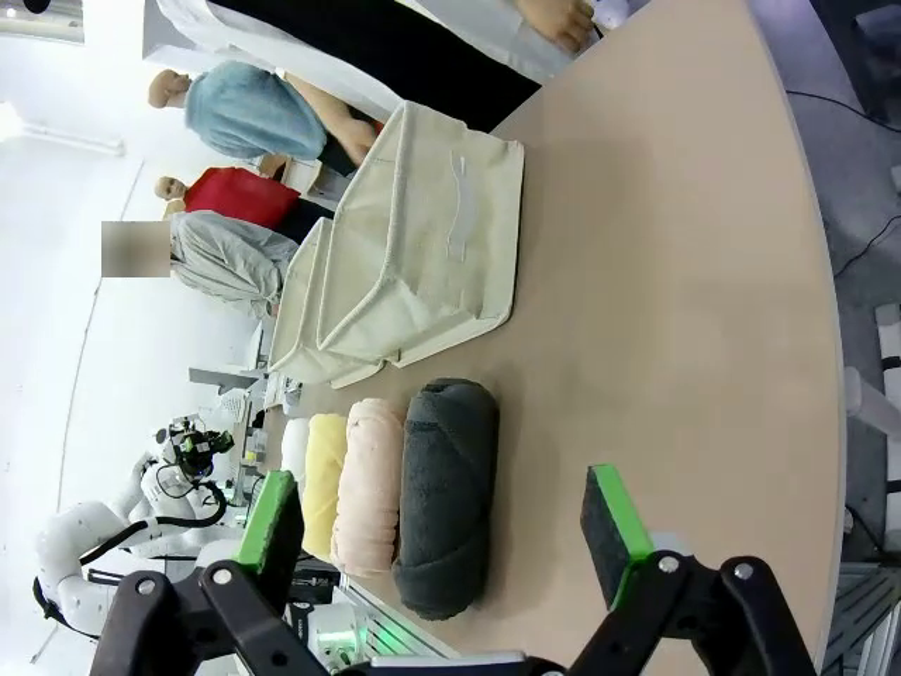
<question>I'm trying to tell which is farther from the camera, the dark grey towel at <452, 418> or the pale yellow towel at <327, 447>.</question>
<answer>the pale yellow towel</answer>
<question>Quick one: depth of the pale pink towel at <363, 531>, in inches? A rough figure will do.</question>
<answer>22 in</answer>
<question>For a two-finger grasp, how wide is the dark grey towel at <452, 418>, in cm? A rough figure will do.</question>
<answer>8 cm</answer>
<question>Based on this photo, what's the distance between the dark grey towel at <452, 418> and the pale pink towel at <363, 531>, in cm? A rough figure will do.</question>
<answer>23 cm</answer>
